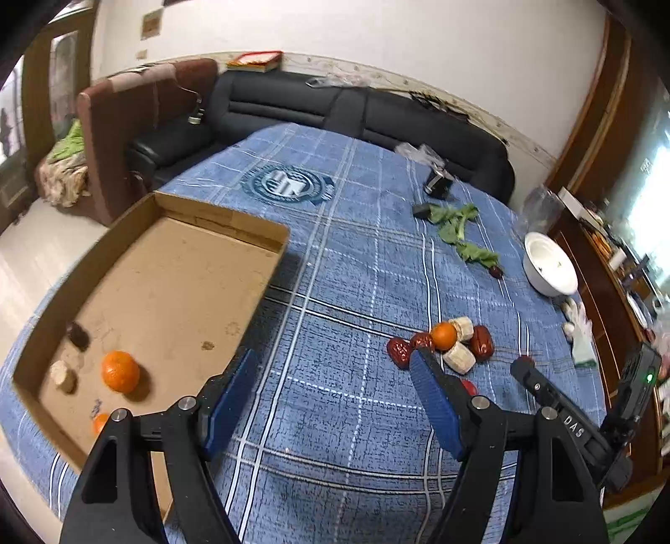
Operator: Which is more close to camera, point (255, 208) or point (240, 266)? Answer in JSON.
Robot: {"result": "point (240, 266)"}
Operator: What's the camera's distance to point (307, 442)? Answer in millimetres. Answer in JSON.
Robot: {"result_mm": 171}
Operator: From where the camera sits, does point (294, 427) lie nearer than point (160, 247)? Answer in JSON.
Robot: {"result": true}
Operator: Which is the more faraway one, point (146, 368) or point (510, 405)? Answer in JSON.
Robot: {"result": "point (510, 405)"}
